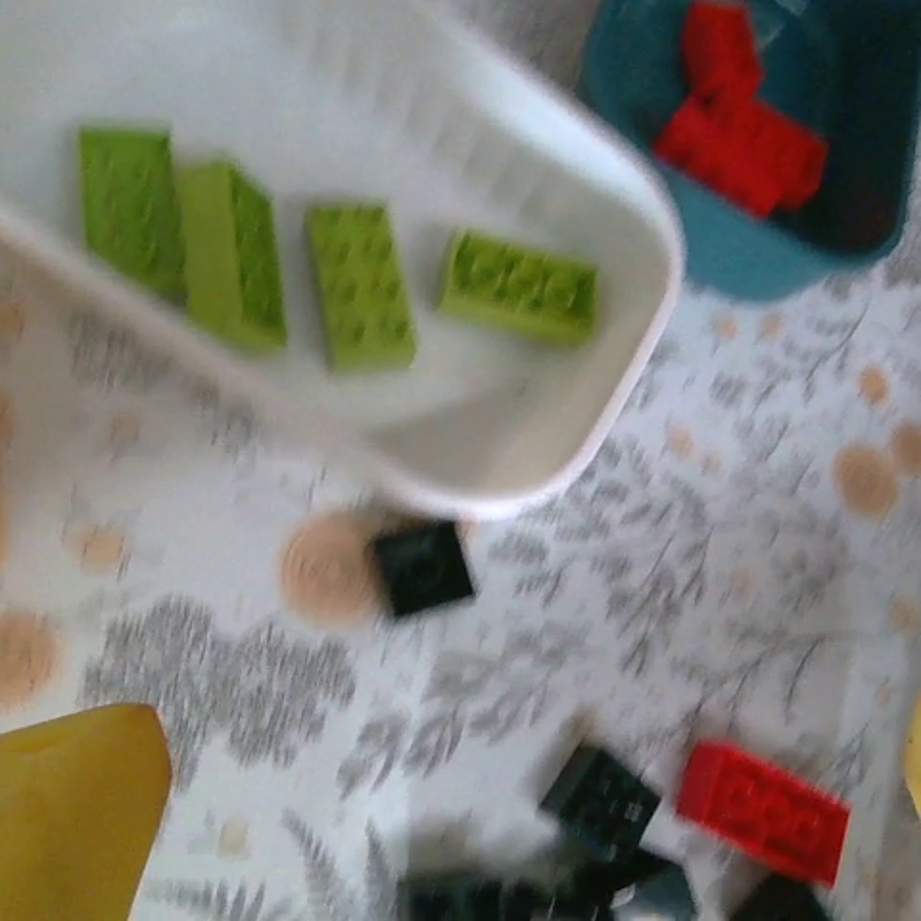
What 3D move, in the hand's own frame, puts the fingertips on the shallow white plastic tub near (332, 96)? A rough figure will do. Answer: Shift 8 cm left, 7 cm up and 29 cm forward.
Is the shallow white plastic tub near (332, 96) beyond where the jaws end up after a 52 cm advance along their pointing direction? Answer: No
